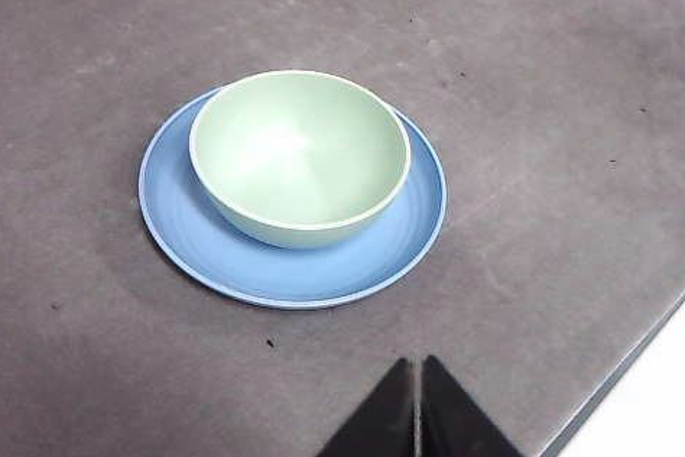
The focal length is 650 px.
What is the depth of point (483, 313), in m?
0.43
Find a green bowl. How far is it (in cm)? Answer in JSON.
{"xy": [299, 154], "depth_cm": 46.6}
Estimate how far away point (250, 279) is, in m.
0.41
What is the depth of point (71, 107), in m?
0.47
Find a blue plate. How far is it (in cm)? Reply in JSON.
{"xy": [249, 269], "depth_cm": 41.2}
